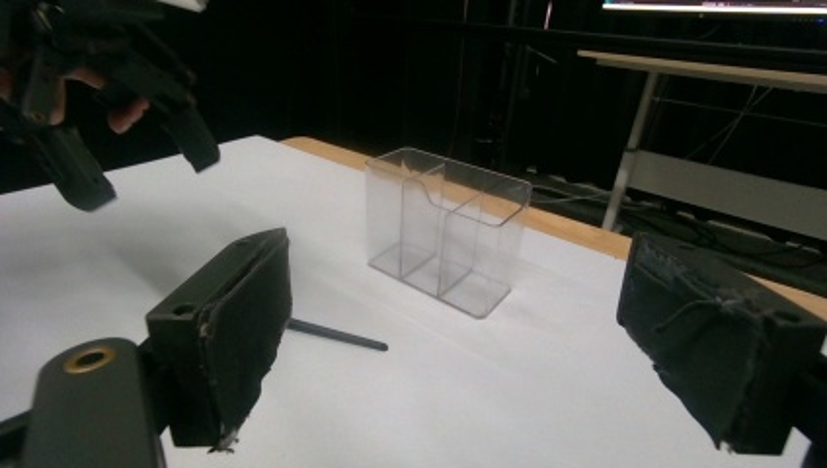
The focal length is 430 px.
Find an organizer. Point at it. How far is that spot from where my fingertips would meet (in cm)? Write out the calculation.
Where the fingertips would meet: at (446, 258), depth ≈ 11.2 cm
Organizer: at (430, 246), depth ≈ 34.4 cm
Ahead = object depth - fingertip depth = 34.4 - 11.2 = 23.2 cm
Right of the fingertips ≈ 0.5 cm
Down from the fingertips ≈ 0.4 cm
Distance = sqrt(ahead^2 + right^2 + down^2) = sqrt(23.2^2 + 0.5^2 + 0.4^2) = 23.2 cm
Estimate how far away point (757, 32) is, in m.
1.371
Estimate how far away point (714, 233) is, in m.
1.833
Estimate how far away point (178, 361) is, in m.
0.063
